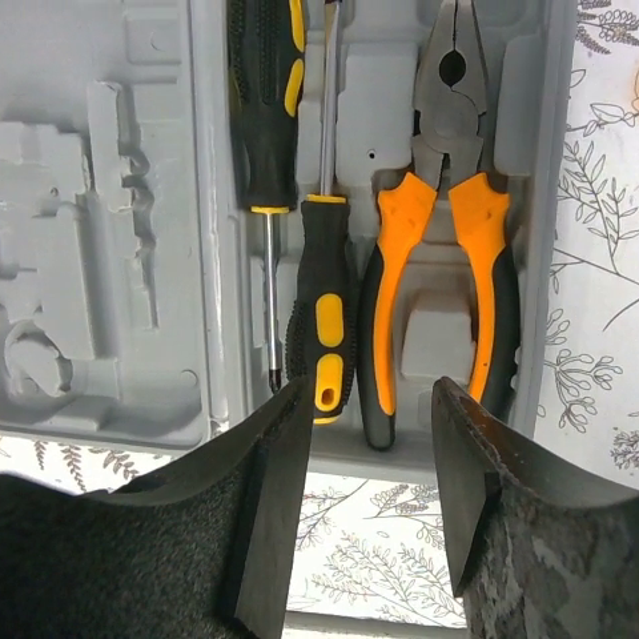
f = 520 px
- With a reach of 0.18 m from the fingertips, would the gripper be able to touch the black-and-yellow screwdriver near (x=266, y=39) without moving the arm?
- yes
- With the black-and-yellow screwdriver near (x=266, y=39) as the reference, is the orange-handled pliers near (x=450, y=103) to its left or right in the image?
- right
